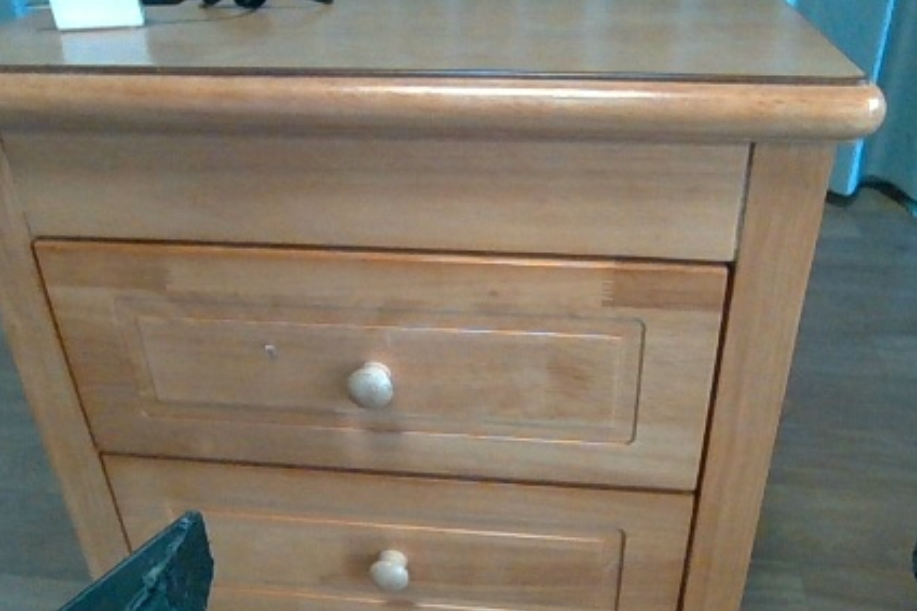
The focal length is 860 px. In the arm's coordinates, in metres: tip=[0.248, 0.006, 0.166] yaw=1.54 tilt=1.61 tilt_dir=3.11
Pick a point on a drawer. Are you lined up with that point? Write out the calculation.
Drawer: at (527, 372)
Where the gripper would land if lowered straight down: below the image
Gap right in the image ≈ 0.012 m
Gap up in the image ≈ 0.330 m
Image right, in the arm's axes = (cos(yaw), sin(yaw)) = (cos(1.54), sin(1.54)) = (0.031, 1.000)
Image up, in the arm's axes = (-sin(yaw), cos(yaw)) = (-1.000, 0.031)
Move = gap right · image right + gap up · image up = 0.012 · (0.031, 1.000) + 0.330 · (-1.000, 0.031) = (-0.330, 0.022) m
New position = tip + move = (0.248, 0.006) + (-0.330, 0.022) = (-0.082, 0.028) m
Length of the move = √((-0.330)² + 0.022²) = 0.331 m
Lined up (within 0.02 m)? 0.331 ≥ 0.02, so no
